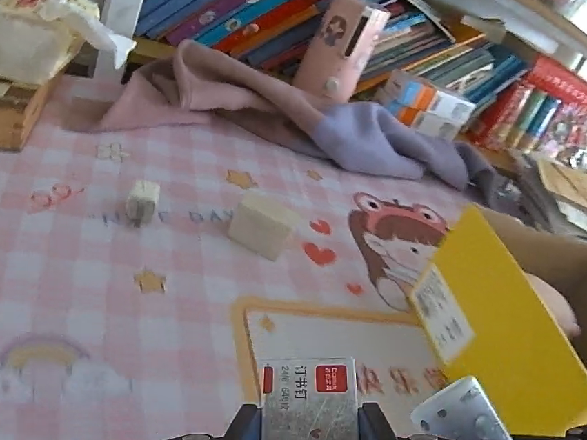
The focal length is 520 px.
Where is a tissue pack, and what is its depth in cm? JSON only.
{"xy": [30, 37], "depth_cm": 39.5}
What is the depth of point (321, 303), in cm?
44.7
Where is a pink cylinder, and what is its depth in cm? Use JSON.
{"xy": [341, 47], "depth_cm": 64.2}
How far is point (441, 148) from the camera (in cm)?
73.8
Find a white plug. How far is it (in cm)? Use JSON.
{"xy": [142, 203], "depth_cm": 41.4}
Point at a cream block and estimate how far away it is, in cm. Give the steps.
Location: (261, 228)
Endpoints: (233, 209), (291, 239)
Span in the image = √((291 - 233)² + (239 - 209)²) = 65 px
True span ≈ 5.7 cm
Depth = focal length · true span / span in the image = 520 · 5.7 / 65 = 45.6 cm
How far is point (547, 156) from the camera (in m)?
0.827
